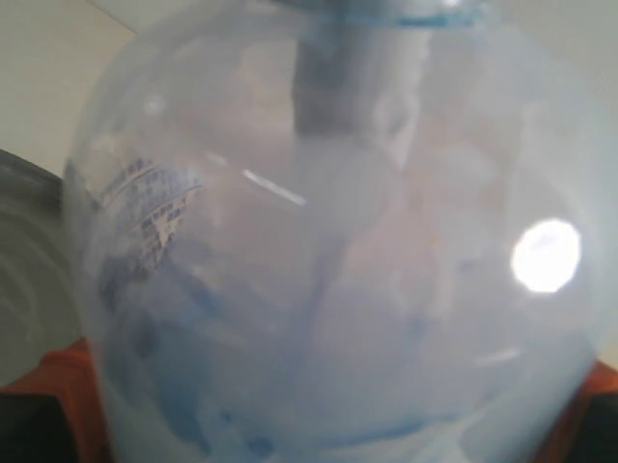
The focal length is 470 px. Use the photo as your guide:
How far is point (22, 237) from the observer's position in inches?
9.85

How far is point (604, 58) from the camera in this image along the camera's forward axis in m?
0.389

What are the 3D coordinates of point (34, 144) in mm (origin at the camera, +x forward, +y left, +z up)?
(314, 179, 45)

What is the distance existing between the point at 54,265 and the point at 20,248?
0.061 ft

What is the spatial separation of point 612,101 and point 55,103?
44.5 cm

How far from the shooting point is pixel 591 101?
41.5 cm

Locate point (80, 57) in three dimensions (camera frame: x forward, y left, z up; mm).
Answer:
(436, 206, 141)

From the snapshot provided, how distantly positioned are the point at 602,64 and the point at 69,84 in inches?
17.13

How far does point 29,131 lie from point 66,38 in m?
0.176

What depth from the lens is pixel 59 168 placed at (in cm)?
30.8

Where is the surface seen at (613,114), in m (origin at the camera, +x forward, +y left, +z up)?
(0.403, -0.257, 0.083)

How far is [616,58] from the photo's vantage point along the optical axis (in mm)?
387

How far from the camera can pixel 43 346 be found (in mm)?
211

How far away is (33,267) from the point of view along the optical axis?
240 mm

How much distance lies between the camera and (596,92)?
0.401 m

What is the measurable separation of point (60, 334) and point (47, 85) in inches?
9.40

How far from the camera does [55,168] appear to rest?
0.306m
